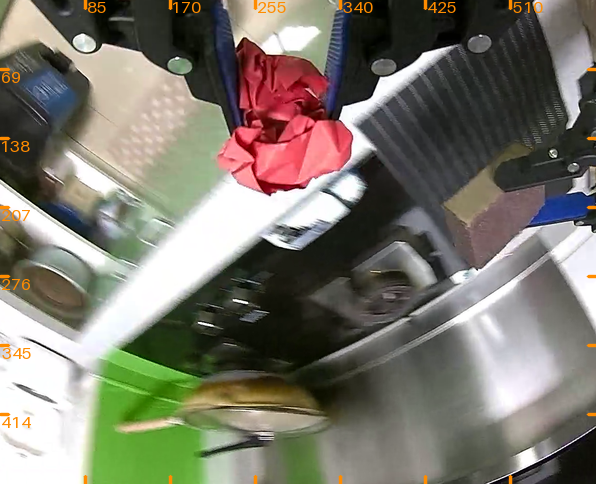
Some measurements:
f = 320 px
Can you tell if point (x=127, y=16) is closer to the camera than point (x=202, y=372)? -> yes
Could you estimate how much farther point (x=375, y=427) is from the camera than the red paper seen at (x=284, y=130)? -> 0.529 meters
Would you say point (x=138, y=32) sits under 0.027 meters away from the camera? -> no
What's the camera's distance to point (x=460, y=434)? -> 0.499 meters
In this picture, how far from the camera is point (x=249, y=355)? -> 0.713 meters
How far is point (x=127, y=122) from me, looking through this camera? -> 1.045 meters
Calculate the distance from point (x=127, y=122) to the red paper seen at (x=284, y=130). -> 1.214 meters
